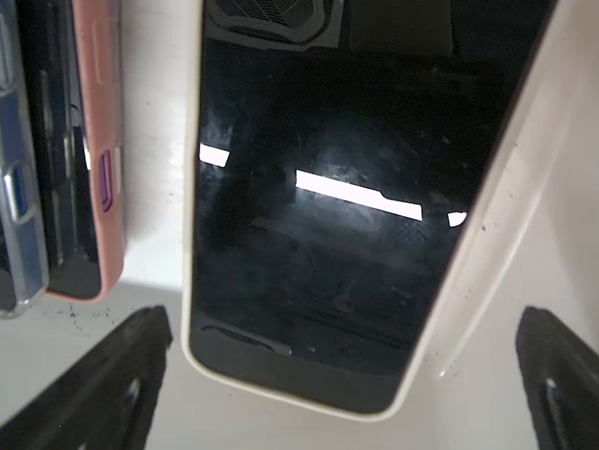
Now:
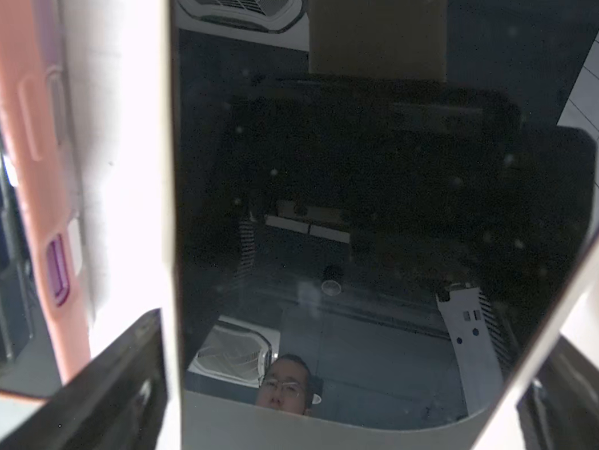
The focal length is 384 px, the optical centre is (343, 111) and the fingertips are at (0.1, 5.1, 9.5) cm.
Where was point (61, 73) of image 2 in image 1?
[117, 26]
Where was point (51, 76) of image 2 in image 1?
[111, 24]
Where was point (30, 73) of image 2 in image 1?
[100, 16]
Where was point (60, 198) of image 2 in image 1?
[111, 121]
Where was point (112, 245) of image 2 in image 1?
[144, 175]
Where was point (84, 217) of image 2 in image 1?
[124, 149]
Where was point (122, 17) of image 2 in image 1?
out of view
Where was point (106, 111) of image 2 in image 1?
[147, 60]
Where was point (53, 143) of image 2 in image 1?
[110, 76]
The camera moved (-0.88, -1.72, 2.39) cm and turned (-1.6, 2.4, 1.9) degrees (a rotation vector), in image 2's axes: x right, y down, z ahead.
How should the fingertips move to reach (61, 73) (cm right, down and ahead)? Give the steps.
Match in image 1: (117, 26)
Lens distortion: small, but non-square pixels can throw off triangulation
Estimated depth ≈ 8.9 cm
Right of the camera = (x - centre x) · depth / focal length = (61 - 343) · 8.9 / 384 = -6.5 cm
Down from the camera = (y - centre y) · depth / focal length = (73 - 111) · 8.9 / 384 = -0.9 cm
From the fingertips = (right, down, depth) - fingertips = (-6.5, -0.9, 8.9) - (0.1, 5.1, 9.5) = (-6.6, -6.0, -0.6) cm
Is that point where the fingertips would close? no
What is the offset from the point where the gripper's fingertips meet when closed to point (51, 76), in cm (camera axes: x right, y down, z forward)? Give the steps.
Match in image 1: (111, 24)
Lens distortion: small, but non-square pixels can throw off triangulation
Estimated depth ≈ 8.6 cm
Right of the camera = (x - centre x) · depth / focal length = (51 - 343) · 8.6 / 384 = -6.5 cm
Down from the camera = (y - centre y) · depth / focal length = (76 - 111) · 8.6 / 384 = -0.8 cm
From the fingertips = (right, down, depth) - fingertips = (-6.5, -0.8, 8.6) - (0.1, 5.1, 9.5) = (-6.6, -5.9, -0.9) cm
Is that point where the fingertips would close? no
